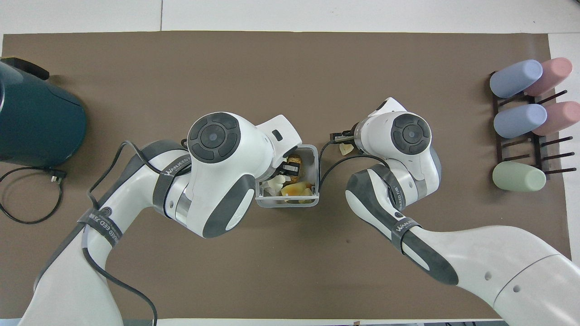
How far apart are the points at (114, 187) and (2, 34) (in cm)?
87.9
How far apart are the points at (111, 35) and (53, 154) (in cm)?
38.0
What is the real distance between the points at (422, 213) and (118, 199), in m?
0.732
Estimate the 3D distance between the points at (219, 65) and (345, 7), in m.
0.404
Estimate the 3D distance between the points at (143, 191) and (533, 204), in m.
0.962
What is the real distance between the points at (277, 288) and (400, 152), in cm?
50.7
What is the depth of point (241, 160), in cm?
40.3
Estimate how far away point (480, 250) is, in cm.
41.0
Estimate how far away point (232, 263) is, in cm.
82.5
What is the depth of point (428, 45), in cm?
88.9
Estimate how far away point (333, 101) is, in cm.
87.8
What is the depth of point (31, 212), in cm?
84.4
